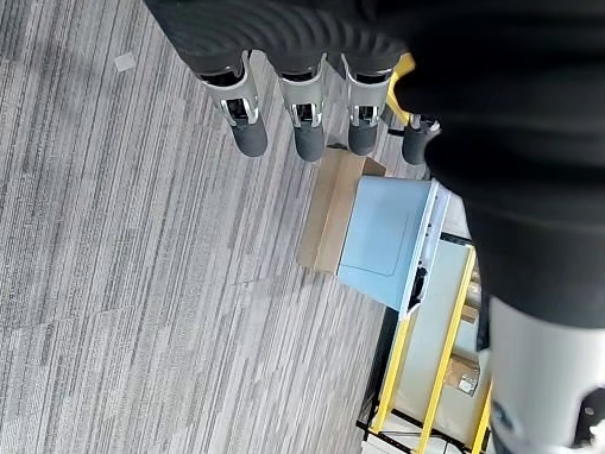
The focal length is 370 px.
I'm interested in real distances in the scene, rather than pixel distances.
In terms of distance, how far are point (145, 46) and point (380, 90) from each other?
60.2 cm

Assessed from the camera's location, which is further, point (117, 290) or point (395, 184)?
point (395, 184)

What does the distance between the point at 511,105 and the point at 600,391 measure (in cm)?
5.5

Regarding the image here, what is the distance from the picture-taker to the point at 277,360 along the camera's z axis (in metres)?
1.321

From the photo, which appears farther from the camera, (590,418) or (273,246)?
(273,246)

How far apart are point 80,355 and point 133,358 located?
119 millimetres

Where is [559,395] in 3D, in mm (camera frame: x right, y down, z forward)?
(48, 31, 66)

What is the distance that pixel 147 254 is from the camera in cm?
75.4

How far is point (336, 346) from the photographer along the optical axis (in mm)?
1791

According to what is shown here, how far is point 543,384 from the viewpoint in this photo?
0.067m

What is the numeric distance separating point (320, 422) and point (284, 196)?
4.573 ft

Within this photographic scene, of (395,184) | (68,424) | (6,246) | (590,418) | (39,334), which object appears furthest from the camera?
(395,184)

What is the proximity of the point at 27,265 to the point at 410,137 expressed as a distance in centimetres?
62.6

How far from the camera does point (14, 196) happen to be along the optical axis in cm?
54.7

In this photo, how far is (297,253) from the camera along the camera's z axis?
1226mm

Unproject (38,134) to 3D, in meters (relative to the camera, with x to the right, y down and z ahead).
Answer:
(-0.364, -0.128, 0.545)

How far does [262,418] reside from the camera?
134.8 cm

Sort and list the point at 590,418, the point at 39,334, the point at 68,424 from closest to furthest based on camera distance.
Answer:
the point at 590,418, the point at 39,334, the point at 68,424

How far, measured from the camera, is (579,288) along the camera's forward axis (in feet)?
0.184

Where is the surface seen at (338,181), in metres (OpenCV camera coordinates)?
(0.112, -0.143, 1.152)

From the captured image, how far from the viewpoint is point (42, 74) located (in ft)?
1.721

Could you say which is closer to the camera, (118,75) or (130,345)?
(118,75)

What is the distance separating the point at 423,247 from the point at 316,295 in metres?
0.481
